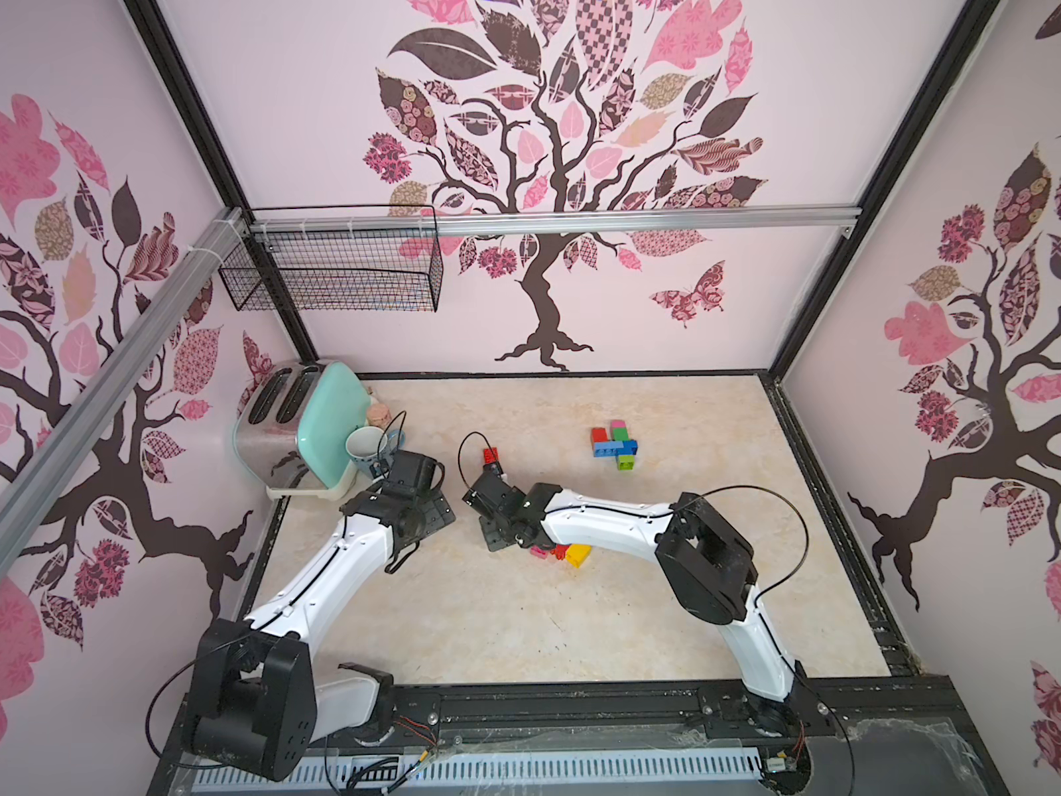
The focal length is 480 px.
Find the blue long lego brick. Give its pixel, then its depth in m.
(615, 448), 1.056 m
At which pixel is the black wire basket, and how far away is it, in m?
(388, 259), 0.960 m
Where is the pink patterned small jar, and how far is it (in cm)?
(378, 415), 101.1 cm
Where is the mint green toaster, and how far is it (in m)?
(292, 425), 0.897 m
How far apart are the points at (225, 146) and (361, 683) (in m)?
0.900
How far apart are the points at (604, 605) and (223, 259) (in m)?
0.901
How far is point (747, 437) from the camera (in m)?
1.115
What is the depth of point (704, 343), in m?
1.225
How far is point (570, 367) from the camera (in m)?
1.263
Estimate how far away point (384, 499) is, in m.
0.619
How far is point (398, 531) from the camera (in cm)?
60.5
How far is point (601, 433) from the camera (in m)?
1.093
